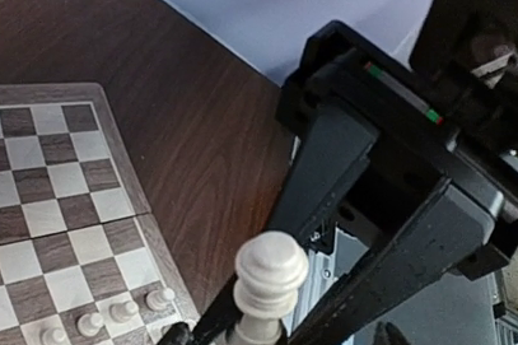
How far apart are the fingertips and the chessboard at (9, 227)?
It's 26.4 cm.

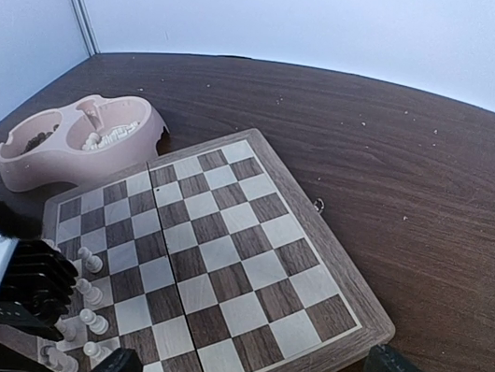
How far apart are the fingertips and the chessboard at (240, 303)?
It's 14.9 cm.

